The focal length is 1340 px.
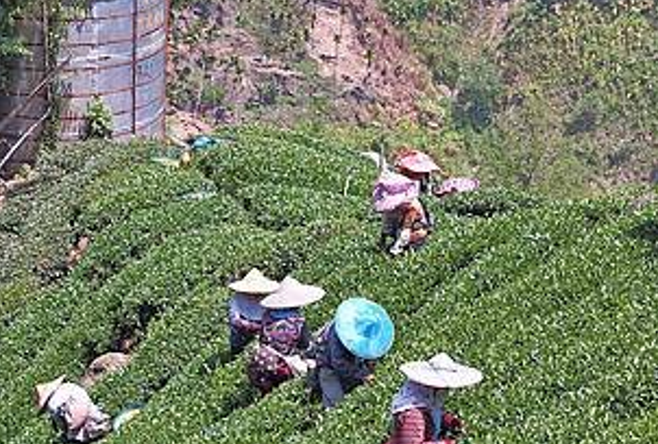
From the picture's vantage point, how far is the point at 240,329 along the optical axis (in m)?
16.0

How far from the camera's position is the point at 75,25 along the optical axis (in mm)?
28753

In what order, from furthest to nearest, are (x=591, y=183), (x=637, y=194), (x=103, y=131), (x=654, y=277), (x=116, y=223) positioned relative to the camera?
(x=591, y=183)
(x=103, y=131)
(x=116, y=223)
(x=637, y=194)
(x=654, y=277)

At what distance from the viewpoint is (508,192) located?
2073 cm

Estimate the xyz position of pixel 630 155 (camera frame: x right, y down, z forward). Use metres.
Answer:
(17.95, -3.95, 80.04)

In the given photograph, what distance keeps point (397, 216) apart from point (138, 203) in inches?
340

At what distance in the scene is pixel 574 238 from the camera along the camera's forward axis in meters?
15.2

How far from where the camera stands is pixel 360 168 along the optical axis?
27693 mm

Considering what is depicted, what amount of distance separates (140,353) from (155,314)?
1440mm

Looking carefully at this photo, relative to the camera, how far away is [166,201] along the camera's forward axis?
2405 cm

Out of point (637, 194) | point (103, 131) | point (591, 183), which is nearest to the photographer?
point (637, 194)

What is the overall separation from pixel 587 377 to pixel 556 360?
1.67 ft

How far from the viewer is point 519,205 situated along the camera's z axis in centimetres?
1985

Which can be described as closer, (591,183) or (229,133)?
(229,133)

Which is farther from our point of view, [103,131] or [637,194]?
[103,131]

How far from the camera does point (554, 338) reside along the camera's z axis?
1261 centimetres

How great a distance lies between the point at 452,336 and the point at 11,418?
6765 mm

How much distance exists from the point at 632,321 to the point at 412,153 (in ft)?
16.7

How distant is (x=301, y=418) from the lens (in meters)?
13.5

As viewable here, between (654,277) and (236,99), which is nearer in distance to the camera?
(654,277)

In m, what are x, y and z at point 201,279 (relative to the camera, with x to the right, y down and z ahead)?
(-1.86, 0.85, 19.64)

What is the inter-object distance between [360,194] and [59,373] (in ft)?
26.7

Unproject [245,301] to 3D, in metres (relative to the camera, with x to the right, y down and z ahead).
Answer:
(-0.99, 0.94, 15.87)
